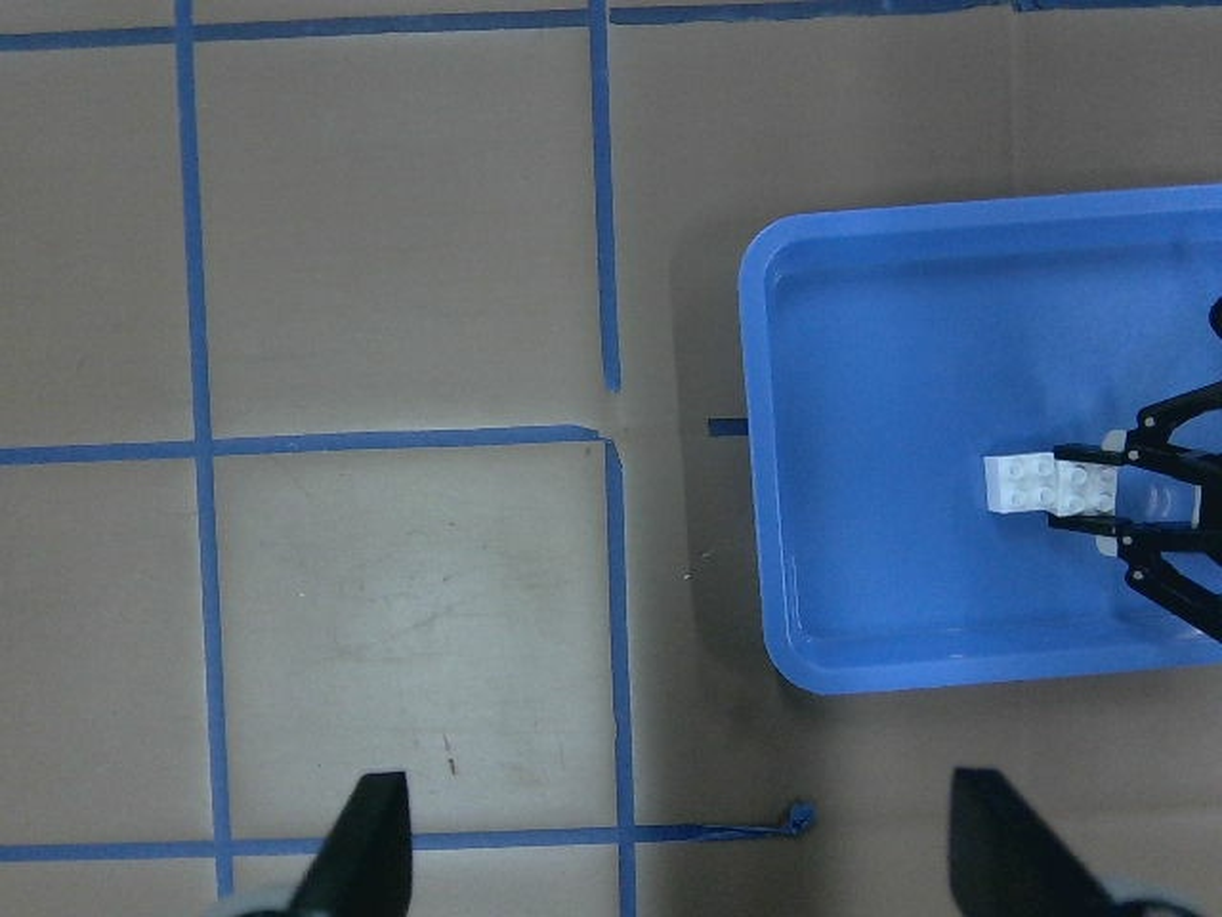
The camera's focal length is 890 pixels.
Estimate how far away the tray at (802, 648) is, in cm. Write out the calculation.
Real size ≈ 26.5 cm
Edges: (977, 203), (1011, 681)
Size in pixels = √((1011 − 977)² + (681 − 203)²) = 479 px
Distance from the camera = focal length × real size ÷ size in pixels = 890 × 26.5 ÷ 479 = 49.2 cm
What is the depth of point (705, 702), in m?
0.524
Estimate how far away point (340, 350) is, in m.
0.520
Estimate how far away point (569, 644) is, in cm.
52.3
